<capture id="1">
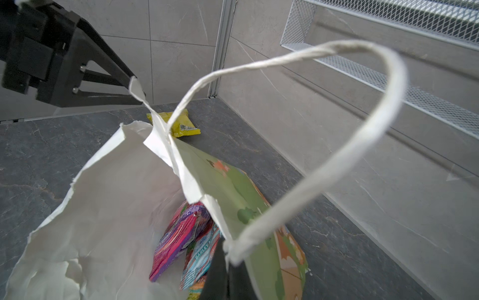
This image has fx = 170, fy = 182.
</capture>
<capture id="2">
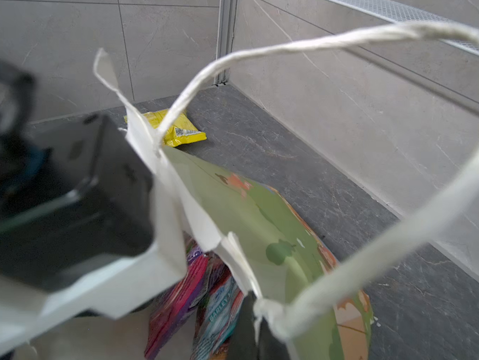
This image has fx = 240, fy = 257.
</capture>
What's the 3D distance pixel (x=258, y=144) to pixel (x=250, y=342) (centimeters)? 49.8
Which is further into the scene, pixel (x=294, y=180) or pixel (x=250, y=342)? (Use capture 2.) pixel (x=294, y=180)
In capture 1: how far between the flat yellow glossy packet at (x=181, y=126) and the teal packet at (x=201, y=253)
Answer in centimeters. 34.5
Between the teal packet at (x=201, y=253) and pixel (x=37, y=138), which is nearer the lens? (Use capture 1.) teal packet at (x=201, y=253)
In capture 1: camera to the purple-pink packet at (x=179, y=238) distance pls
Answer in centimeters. 21.2
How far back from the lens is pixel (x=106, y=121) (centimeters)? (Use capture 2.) 8.3
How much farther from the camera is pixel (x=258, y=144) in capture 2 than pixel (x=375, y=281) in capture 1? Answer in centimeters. 20.0
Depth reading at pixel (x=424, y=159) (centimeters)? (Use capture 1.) 34.7
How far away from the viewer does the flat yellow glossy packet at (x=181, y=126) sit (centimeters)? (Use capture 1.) 48.4
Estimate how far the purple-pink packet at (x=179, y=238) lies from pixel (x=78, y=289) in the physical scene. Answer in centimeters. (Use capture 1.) 14.0
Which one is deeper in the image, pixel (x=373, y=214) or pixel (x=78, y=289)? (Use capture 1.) pixel (x=373, y=214)
